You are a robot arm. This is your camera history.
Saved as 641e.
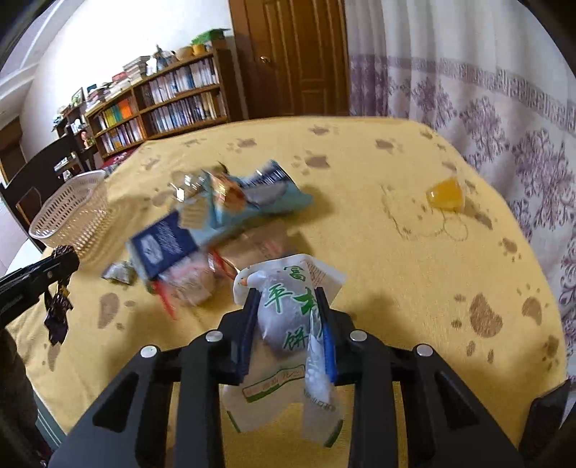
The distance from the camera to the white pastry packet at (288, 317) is 4 inches.
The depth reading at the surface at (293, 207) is 9 inches.
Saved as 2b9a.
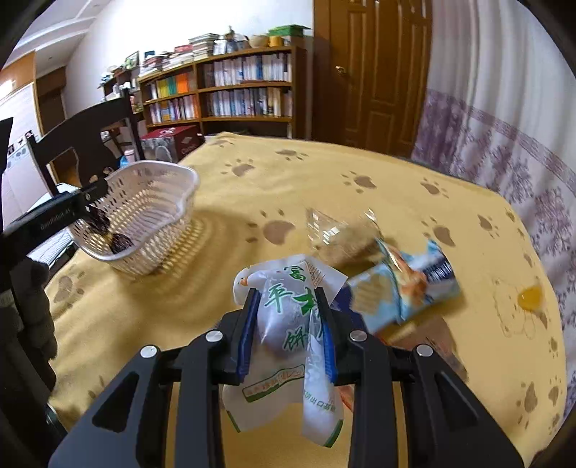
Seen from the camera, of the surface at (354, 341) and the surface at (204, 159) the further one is the surface at (204, 159).
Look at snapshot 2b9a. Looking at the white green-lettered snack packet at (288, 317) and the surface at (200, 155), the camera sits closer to the white green-lettered snack packet at (288, 317).
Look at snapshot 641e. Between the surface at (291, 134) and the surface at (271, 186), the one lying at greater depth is the surface at (291, 134).
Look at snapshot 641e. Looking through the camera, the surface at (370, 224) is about 8 inches away.
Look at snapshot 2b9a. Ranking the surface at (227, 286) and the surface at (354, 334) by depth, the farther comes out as the surface at (227, 286).
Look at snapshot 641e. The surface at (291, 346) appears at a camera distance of 4 inches.
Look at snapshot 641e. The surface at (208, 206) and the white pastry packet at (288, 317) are 6 inches apart.
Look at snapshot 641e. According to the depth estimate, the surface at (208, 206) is 8 inches from the camera.
